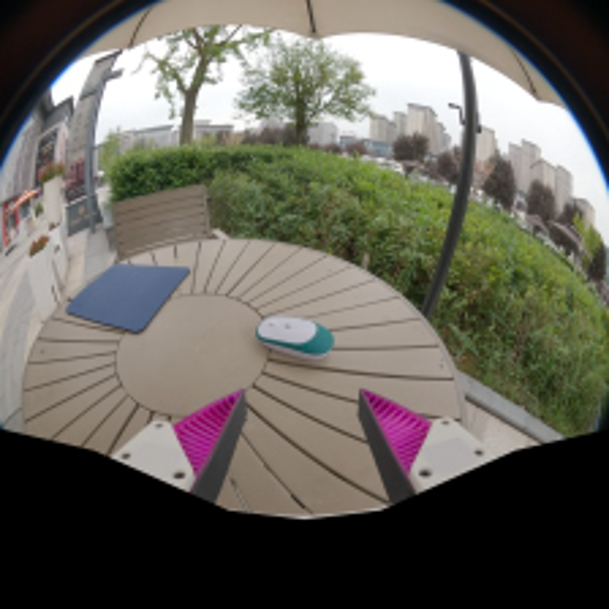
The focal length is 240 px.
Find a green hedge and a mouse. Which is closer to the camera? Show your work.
Green hedge: at (493, 319), depth ≈ 116.4 cm
Mouse: at (305, 338), depth ≈ 29.3 cm
Compare the depths: 29.3 < 116.4
Answer: mouse
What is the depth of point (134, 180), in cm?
215.8
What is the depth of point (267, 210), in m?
2.285
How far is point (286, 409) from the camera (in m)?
0.240
